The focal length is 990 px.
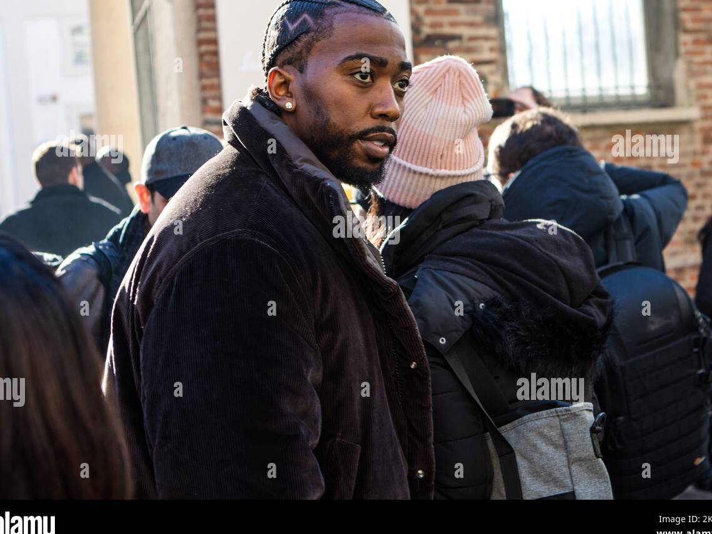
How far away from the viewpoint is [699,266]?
8237 mm

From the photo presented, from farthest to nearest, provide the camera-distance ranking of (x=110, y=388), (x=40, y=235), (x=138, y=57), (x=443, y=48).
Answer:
(x=138, y=57) > (x=443, y=48) > (x=40, y=235) > (x=110, y=388)

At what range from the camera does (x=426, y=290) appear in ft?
7.73

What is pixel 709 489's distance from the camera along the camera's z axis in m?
4.51

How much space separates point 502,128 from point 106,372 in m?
2.31

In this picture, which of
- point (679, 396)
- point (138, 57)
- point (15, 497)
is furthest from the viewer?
point (138, 57)

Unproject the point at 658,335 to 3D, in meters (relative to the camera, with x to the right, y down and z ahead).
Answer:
(0.99, 0.22, 3.23)

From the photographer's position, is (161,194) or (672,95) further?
(672,95)

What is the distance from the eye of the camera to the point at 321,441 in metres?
1.82

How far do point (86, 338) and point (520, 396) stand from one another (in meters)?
1.38

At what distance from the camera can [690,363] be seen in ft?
10.9

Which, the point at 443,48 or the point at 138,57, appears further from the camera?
the point at 138,57

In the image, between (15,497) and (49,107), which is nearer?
(15,497)

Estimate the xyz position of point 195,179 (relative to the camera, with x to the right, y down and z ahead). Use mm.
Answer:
(-310, -169, 1921)

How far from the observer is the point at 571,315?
8.06 feet

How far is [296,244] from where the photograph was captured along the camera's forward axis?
179cm

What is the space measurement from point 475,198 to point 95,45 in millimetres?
7461

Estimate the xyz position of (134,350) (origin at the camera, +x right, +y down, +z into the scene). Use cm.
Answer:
(-41, 16, 186)

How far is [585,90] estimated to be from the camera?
8.28m

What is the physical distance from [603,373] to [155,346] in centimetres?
183

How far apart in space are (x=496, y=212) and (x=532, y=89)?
2.98 meters

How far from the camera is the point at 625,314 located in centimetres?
319
